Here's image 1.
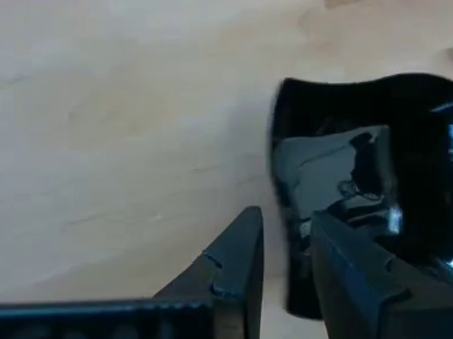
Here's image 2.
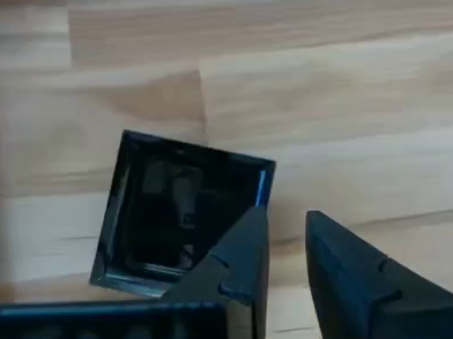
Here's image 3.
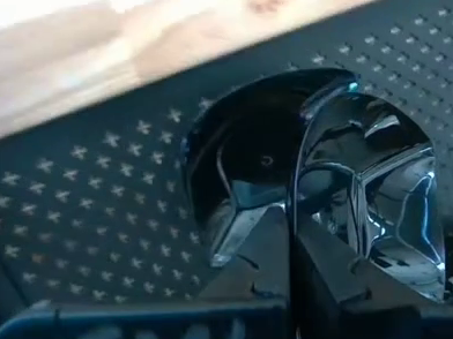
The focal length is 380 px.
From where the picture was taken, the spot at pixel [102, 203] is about 18.9cm away.
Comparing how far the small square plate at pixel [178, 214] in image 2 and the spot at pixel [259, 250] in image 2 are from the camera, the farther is the small square plate at pixel [178, 214] in image 2.
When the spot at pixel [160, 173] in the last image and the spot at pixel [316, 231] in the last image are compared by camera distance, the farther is the spot at pixel [160, 173] in the last image.
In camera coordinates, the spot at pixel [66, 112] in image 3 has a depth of 17.7cm.
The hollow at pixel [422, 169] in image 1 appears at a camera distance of 15.7cm.
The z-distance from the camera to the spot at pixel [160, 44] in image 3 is 17.7cm.
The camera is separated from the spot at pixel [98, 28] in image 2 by 16.9cm.
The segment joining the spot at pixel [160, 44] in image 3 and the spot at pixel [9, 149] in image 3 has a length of 8.3cm.
